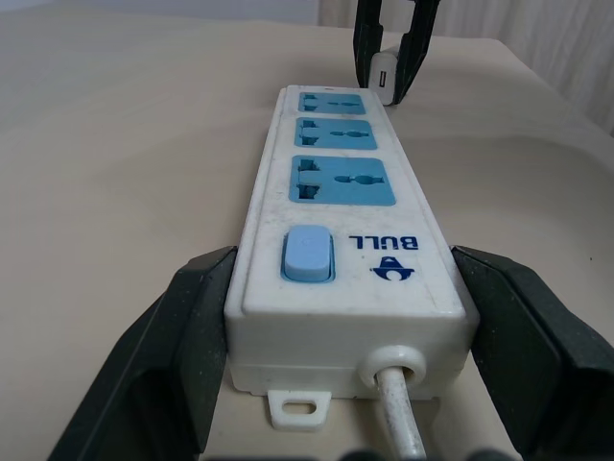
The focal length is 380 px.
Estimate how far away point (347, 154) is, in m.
0.146
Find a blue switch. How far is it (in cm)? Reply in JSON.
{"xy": [308, 254], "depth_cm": 9.1}
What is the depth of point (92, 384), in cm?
6.0
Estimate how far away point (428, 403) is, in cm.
10.1
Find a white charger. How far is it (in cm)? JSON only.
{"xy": [348, 298], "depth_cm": 8.4}
